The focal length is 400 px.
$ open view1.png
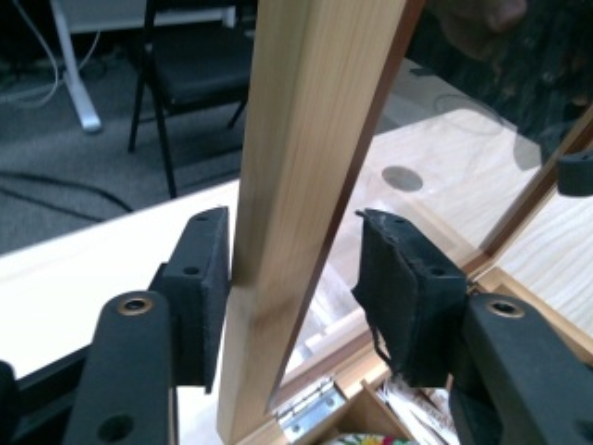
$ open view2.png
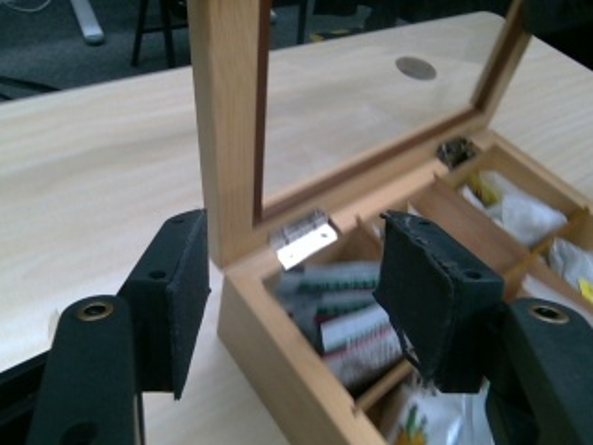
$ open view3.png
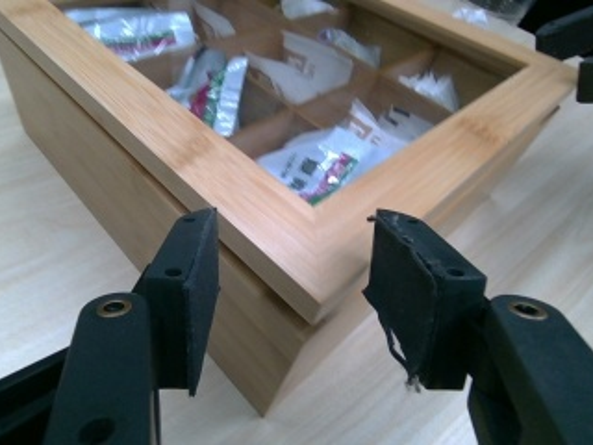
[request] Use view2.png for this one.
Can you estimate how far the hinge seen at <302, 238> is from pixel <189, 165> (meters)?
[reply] 0.159m
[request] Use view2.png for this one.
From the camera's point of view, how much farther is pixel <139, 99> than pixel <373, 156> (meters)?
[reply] 0.130m
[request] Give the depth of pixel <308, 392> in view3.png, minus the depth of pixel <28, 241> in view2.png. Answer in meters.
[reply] -0.075m
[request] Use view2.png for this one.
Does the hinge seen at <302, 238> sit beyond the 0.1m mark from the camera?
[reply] yes
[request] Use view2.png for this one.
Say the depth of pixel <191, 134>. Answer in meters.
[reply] 0.348m
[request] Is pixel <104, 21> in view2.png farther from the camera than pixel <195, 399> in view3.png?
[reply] yes
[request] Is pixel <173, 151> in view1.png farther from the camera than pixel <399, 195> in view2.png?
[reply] yes
